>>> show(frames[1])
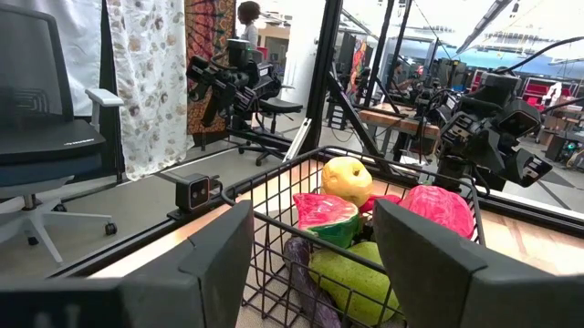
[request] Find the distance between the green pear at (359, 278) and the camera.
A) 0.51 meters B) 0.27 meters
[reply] B
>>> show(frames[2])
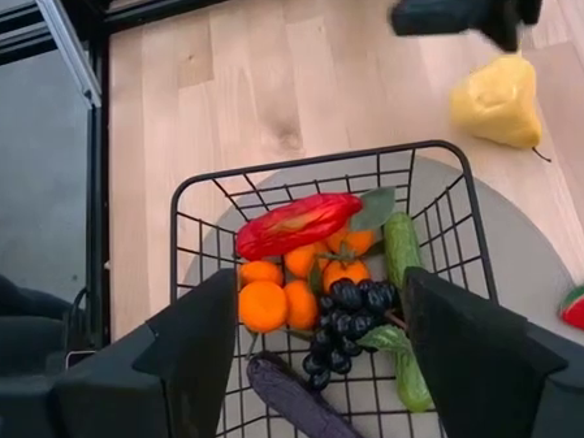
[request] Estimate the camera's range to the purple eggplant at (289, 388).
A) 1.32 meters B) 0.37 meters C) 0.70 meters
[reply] B
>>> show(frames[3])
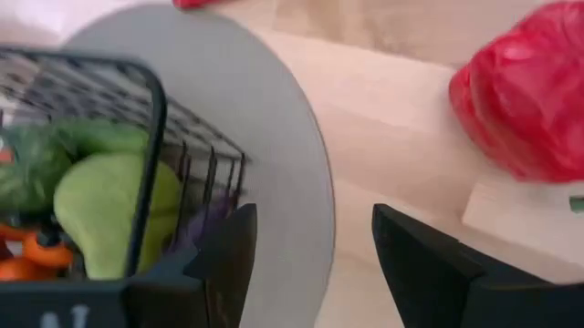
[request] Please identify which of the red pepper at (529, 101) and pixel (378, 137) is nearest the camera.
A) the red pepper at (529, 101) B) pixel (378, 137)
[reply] A
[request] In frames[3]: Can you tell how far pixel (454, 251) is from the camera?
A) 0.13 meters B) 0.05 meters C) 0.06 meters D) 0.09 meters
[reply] C
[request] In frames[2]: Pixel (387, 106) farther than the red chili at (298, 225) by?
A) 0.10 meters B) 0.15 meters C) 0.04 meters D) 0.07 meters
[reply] A
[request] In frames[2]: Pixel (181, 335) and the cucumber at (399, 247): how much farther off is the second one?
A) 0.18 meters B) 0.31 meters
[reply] B
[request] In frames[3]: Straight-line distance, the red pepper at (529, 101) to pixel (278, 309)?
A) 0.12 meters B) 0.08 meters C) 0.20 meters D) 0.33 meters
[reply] C
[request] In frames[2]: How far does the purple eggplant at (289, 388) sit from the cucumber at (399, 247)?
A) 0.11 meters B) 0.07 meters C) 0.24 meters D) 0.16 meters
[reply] D
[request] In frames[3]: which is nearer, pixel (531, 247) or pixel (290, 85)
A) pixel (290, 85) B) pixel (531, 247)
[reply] B
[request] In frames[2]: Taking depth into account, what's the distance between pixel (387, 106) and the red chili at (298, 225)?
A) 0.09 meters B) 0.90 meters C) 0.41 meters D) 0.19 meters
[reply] D
